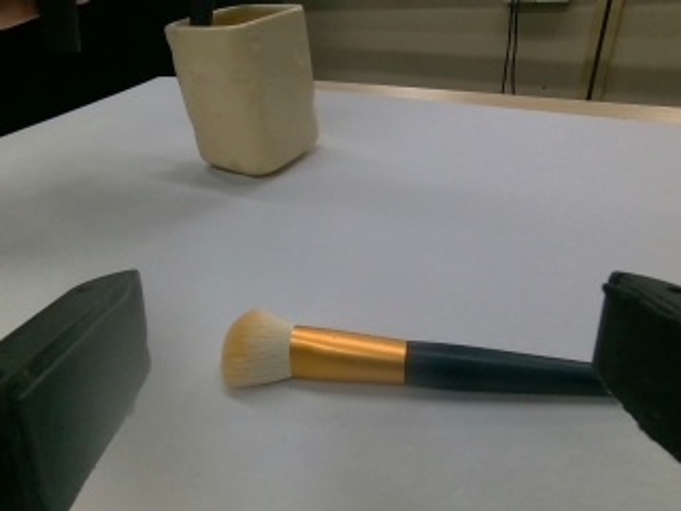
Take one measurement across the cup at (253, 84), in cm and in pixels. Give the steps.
Real size ≈ 9.8 cm
Endpoints: (180, 94), (311, 77)
Size in pixels = √((311 - 180)² + (94 - 77)²) = 132 px
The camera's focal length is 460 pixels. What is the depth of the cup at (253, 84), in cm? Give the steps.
Depth = focal length × real size / size in pixels = 460 × 9.8 / 132 = 34.2 cm
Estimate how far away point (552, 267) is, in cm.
23.3
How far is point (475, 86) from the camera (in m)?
1.47
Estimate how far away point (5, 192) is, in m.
0.39
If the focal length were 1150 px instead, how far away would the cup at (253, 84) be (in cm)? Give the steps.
Depth = focal length × real size / size in pixels = 1150 × 9.8 / 132 = 85.4 cm
